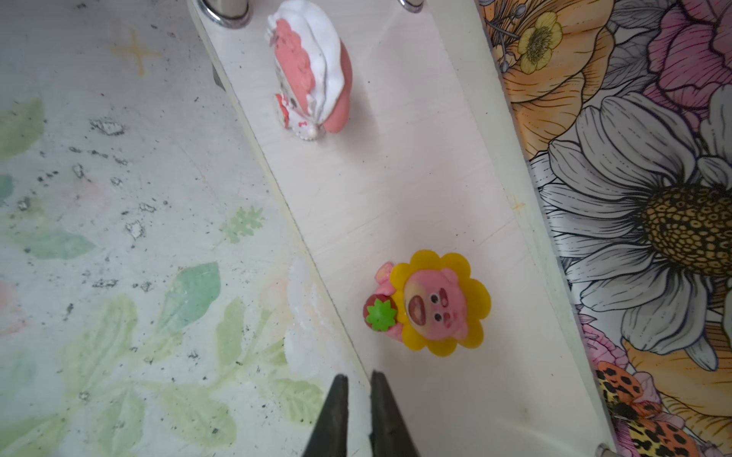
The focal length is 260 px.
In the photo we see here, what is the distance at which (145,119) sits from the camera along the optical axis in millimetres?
189

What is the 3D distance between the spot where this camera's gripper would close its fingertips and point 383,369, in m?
0.083

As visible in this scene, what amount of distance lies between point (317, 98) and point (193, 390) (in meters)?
0.197

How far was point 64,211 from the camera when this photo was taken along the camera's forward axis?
0.164 meters

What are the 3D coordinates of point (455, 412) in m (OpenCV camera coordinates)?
(0.072, 0.119, 0.190)

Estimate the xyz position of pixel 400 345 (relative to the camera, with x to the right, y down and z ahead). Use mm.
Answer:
(29, 68, 178)

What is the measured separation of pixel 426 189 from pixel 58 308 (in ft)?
0.841

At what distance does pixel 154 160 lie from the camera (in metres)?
0.188

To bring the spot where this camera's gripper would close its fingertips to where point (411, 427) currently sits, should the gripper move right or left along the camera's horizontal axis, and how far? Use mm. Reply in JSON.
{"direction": "right", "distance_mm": 37}

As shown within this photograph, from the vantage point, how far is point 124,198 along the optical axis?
0.583ft

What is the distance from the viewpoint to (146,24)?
0.647ft

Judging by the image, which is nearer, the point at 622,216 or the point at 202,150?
the point at 202,150

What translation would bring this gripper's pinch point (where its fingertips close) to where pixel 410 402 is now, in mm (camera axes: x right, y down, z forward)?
(37, 53, 82)

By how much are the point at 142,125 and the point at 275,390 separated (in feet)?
0.693

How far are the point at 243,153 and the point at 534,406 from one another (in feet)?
1.067

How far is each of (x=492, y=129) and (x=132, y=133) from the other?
15.55 inches

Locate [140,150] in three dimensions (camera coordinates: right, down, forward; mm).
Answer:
(-158, -62, 185)

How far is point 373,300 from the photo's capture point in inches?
5.94

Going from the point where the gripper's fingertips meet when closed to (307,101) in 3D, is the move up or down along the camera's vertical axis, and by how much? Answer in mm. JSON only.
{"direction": "up", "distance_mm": 116}

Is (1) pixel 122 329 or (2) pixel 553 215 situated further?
(2) pixel 553 215

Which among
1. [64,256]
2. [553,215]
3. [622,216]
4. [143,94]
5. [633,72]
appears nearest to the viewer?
[64,256]

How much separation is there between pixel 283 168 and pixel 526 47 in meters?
0.430

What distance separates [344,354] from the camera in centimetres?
22.8

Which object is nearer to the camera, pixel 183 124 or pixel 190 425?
pixel 190 425

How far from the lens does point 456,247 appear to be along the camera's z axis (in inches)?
8.36

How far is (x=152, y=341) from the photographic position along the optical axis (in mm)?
174

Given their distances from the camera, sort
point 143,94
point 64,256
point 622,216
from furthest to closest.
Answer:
point 622,216 > point 143,94 > point 64,256
